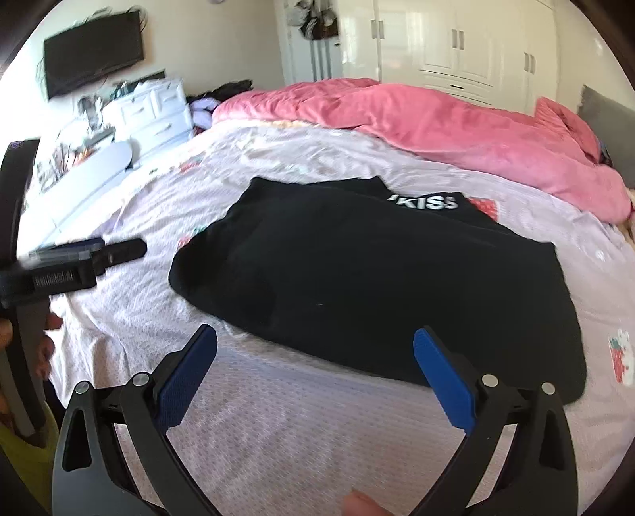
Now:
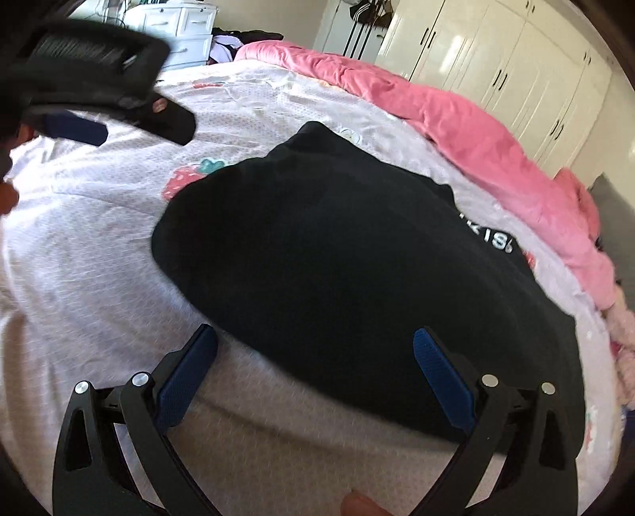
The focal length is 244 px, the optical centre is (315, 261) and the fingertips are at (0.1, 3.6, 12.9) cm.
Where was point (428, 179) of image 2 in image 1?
[357, 180]
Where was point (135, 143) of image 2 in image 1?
[153, 229]
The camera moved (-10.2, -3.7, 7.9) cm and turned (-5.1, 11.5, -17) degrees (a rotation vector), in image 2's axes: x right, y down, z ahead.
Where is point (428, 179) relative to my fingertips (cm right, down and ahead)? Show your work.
Match in image 1: (357, 180)
Lens distortion: too large to triangulate
Depth by eye ≈ 24.9 cm
Right of the camera ≈ 13.1 cm
Down from the camera ≈ -9.5 cm
From the fingertips = (right, down, depth) - fingertips = (13.1, -9.5, 24.9) - (0.1, 3.6, 12.9) = (13.0, -13.1, 12.0) cm
Between the fingers? no
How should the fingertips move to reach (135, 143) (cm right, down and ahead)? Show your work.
Match in image 1: (153, 229)
Lens distortion: too large to triangulate
Depth by eye ≈ 17.5 cm
Right of the camera ≈ -18.1 cm
Down from the camera ≈ -11.9 cm
From the fingertips = (right, down, depth) - fingertips = (-18.1, -11.9, 17.5) - (0.1, 3.6, 12.9) = (-18.2, -15.5, 4.6) cm
Between the fingers? no
